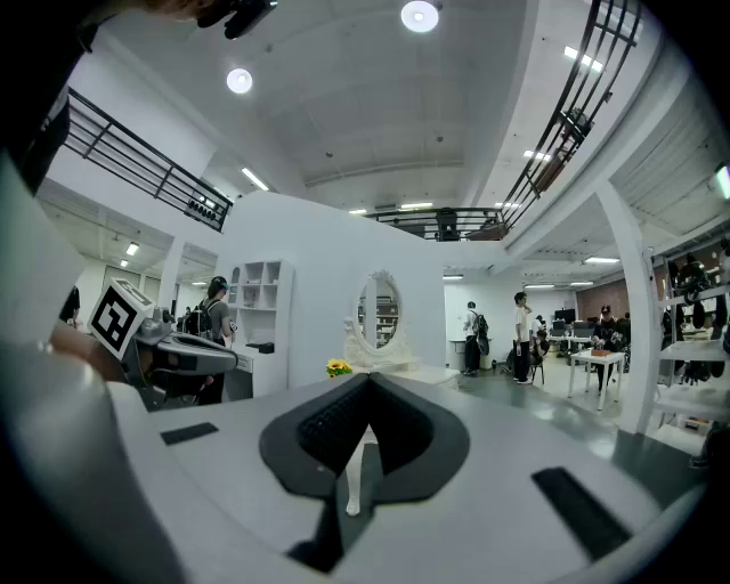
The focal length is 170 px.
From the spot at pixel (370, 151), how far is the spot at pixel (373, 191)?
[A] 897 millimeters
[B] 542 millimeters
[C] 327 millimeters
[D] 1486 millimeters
D
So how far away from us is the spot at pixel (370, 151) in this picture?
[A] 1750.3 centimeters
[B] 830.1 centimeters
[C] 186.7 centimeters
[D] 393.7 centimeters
D
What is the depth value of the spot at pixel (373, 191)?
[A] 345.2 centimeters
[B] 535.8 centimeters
B
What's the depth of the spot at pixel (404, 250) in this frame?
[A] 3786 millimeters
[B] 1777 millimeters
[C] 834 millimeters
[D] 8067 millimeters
B
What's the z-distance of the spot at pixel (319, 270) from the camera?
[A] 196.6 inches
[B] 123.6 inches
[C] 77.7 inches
C
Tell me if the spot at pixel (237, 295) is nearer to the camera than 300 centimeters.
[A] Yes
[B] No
A
